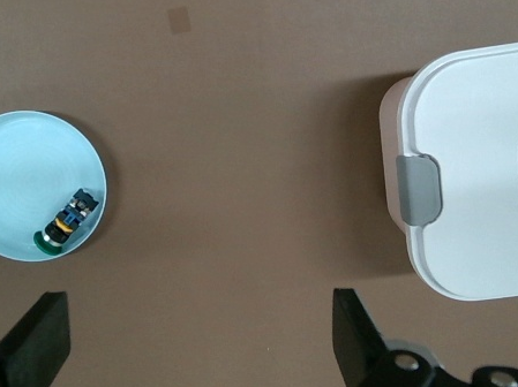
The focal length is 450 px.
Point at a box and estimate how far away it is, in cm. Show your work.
Position in the image: (505, 182)
Endpoints: (486, 48), (506, 297)
Size in pixels = √((506 − 486)² + (297 − 48)²) = 250 px
Physical size ≈ 23.4 cm
Distance = focal length × physical size ÷ size in pixels = 450 × 23.4 ÷ 250 = 42.1 cm
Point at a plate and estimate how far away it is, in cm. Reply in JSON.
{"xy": [4, 189], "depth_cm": 55.0}
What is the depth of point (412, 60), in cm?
54.4
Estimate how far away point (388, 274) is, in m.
0.571
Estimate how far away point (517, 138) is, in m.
0.398
